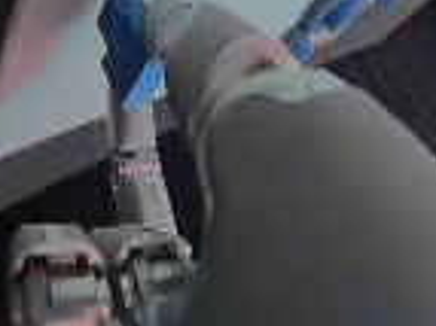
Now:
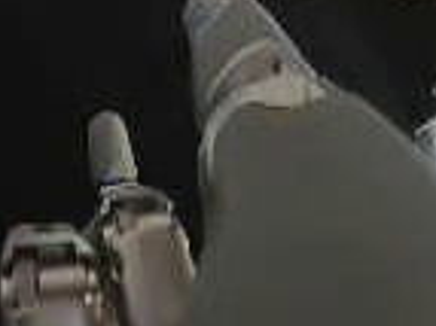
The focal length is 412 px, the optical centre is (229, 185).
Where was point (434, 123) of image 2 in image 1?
out of view
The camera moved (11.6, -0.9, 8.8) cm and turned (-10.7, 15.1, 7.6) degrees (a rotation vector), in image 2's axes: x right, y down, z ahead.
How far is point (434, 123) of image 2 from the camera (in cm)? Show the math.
Same point in image 1: out of view, so can't triangulate
Depth ≈ 234.8 cm
